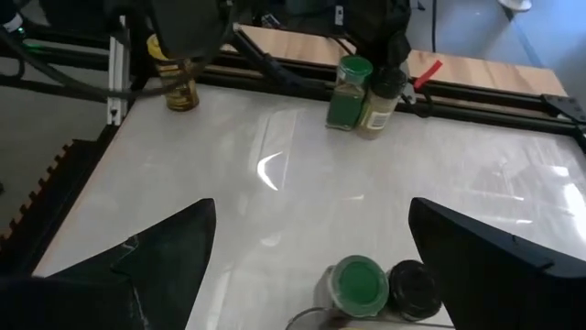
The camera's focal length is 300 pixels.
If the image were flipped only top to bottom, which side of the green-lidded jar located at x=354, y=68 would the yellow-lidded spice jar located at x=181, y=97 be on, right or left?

left

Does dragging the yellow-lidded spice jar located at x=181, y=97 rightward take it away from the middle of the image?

no

